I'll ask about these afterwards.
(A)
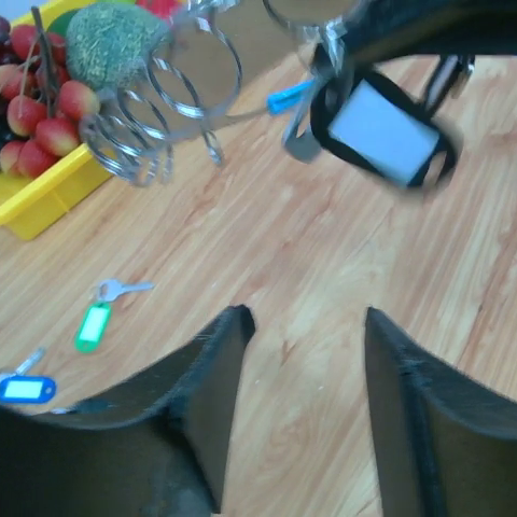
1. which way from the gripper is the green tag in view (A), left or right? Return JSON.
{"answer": "left"}
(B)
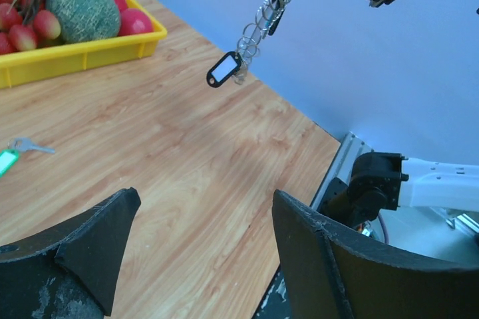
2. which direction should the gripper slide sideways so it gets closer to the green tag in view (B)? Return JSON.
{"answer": "left"}
